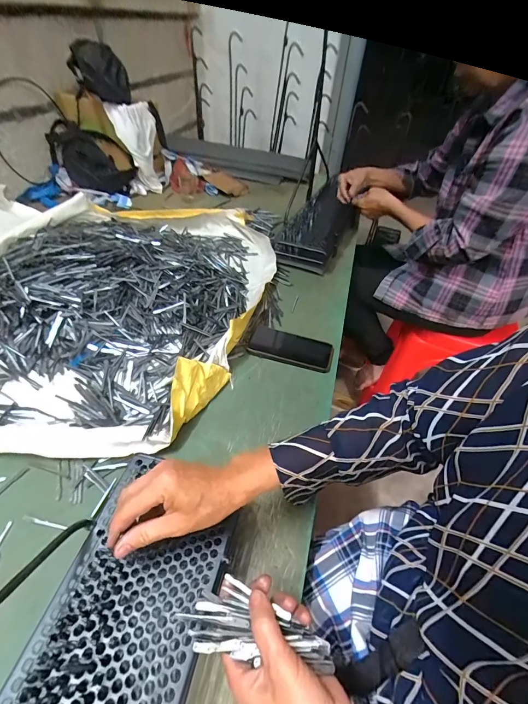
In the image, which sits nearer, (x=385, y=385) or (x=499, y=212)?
(x=499, y=212)

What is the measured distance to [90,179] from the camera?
1121 mm

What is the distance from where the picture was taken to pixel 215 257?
860mm

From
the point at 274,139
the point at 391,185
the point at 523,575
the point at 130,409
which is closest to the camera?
the point at 523,575

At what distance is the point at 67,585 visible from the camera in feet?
1.047

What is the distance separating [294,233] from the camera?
843 millimetres

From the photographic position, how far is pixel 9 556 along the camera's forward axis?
40.0 centimetres

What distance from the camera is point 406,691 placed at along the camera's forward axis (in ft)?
1.005

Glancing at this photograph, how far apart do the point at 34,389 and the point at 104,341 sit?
13.6cm

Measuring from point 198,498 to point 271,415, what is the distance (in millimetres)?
257

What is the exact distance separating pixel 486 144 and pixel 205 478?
0.828 m

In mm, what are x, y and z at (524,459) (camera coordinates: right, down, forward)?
(195, 80, 246)

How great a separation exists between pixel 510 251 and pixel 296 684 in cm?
89.4

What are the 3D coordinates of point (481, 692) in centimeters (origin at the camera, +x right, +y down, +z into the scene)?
(13.7, 21.4, 20.7)

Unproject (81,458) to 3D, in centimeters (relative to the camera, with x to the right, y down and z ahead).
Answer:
(-26.1, 15.3, 47.0)

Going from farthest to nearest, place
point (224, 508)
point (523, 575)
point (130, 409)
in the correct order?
point (130, 409) > point (224, 508) > point (523, 575)

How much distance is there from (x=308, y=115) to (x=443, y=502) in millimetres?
2353

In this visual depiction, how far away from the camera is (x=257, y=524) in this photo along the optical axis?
424mm

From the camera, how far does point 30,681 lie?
270mm

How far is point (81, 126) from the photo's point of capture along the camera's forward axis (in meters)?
1.163

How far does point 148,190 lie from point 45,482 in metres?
1.084

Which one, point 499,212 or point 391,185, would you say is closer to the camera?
point 499,212

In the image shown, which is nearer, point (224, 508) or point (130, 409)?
point (224, 508)
